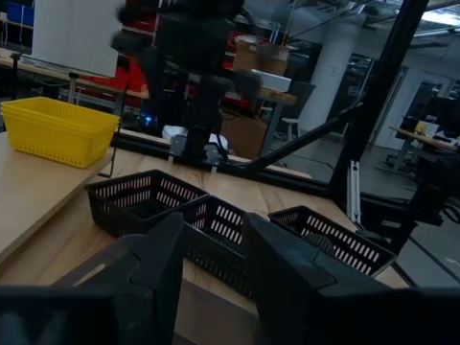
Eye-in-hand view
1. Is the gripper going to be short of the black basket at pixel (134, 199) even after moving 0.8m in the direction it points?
no
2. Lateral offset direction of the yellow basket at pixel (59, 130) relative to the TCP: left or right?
left
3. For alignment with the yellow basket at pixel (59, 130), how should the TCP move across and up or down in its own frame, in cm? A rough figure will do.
21cm to the left and 4cm down
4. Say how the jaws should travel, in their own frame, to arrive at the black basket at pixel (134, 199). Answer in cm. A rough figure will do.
10cm to the left, 16cm down and 37cm forward
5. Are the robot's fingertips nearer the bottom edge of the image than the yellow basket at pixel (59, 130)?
yes
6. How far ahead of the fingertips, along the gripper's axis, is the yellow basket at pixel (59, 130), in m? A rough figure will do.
0.36m
